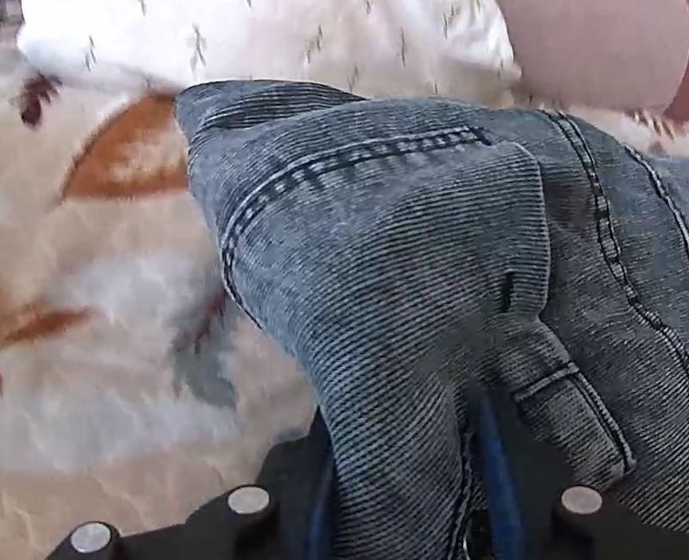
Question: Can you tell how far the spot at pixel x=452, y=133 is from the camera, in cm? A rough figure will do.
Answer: 15

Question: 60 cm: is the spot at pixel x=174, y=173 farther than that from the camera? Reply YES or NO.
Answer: NO

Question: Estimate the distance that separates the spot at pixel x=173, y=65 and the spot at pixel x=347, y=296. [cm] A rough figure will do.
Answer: 27

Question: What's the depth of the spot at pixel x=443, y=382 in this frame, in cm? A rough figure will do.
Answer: 11

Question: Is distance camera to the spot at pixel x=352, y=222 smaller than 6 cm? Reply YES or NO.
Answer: NO

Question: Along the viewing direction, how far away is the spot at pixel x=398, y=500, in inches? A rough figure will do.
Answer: 4

